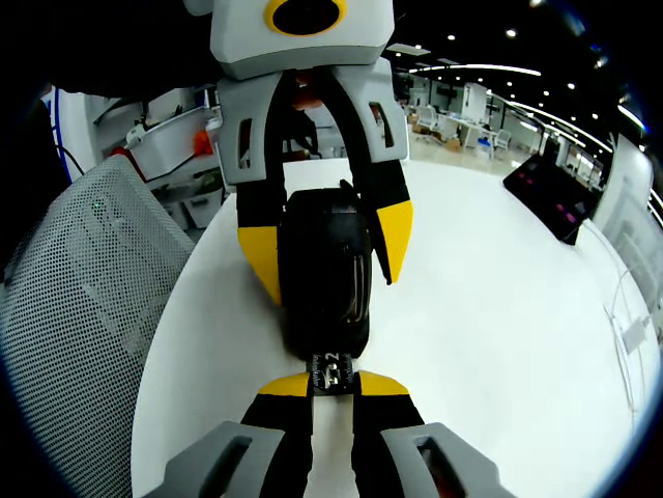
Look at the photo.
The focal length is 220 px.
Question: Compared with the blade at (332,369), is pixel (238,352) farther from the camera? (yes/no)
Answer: Yes.

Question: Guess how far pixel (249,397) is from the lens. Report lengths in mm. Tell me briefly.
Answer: The depth of pixel (249,397) is 115 millimeters.

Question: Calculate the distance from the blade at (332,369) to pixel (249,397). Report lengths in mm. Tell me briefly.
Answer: Measured in 3D, the distance from the blade at (332,369) to pixel (249,397) is 59 millimeters.

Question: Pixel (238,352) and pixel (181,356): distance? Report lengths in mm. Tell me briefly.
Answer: The estimated distance from pixel (181,356) to pixel (238,352) is 52 millimeters.

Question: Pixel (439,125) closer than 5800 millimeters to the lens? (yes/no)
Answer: Yes.

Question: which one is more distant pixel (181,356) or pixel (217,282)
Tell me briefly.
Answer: Between pixel (181,356) and pixel (217,282), the one lying at greater depth is pixel (217,282).

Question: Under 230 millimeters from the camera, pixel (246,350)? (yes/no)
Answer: Yes.

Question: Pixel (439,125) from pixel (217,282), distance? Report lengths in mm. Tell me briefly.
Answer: As the crow flies, pixel (439,125) to pixel (217,282) is 4695 millimeters.

